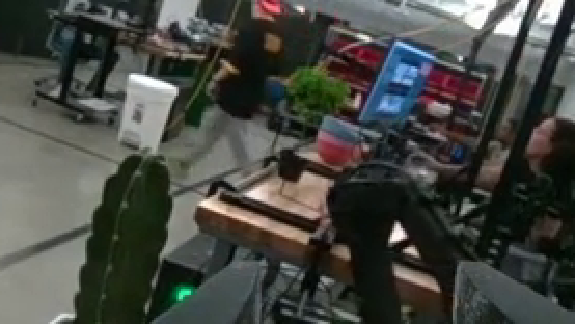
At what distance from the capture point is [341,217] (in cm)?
81.8

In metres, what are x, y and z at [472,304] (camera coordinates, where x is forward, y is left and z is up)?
(0.094, -0.026, -0.020)

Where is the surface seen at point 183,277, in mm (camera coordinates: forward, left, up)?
(2451, 376, -420)

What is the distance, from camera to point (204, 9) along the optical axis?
19.554 feet

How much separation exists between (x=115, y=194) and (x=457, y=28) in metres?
5.322

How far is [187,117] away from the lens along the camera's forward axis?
5.948 metres

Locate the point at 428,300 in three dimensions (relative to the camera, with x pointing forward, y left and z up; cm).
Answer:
(148.6, -31.5, -30.8)

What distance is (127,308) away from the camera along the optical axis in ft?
2.142

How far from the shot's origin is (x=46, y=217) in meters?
3.954

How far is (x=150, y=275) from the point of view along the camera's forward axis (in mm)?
651

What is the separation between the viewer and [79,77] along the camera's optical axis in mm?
6346

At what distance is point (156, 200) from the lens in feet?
2.052

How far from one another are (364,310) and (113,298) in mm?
294

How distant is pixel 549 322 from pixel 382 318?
2.336ft

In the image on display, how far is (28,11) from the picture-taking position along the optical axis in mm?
6207

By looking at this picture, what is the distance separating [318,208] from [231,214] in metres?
0.436
